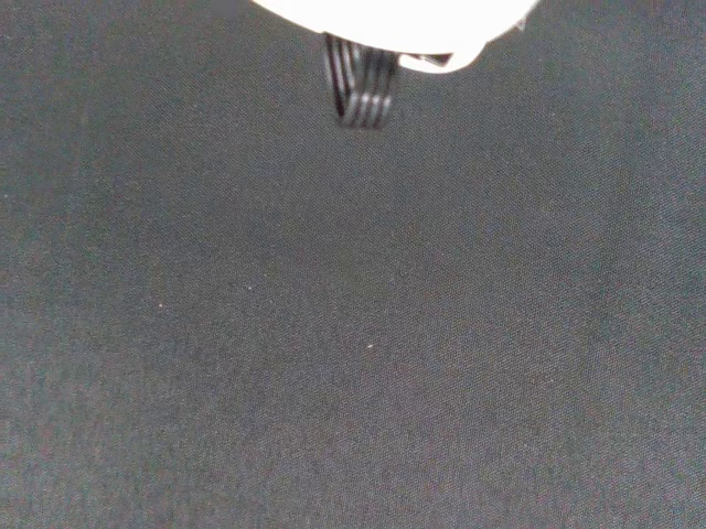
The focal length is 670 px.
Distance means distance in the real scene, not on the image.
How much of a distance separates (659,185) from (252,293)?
144 mm

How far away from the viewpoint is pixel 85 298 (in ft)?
0.78

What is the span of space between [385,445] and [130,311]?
0.10m

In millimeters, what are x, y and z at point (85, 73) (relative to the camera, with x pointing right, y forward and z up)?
(-96, 241, 68)

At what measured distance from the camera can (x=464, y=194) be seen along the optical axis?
0.767ft

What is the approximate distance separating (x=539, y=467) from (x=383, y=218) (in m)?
0.10

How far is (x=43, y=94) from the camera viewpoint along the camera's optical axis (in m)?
0.24

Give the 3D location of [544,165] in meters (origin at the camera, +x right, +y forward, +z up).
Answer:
(0.065, 0.233, 0.034)

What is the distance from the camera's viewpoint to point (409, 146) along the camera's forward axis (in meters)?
0.23

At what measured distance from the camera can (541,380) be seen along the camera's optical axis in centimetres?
23.1

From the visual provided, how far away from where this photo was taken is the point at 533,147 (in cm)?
23.3

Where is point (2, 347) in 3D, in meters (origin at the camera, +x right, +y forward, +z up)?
(-0.124, 0.239, -0.029)

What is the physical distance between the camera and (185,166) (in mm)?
238

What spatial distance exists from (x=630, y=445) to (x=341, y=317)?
0.11m

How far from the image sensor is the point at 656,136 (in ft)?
0.76

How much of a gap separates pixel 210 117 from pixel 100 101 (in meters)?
0.04

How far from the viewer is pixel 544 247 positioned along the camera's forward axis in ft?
0.76

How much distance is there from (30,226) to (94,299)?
35mm
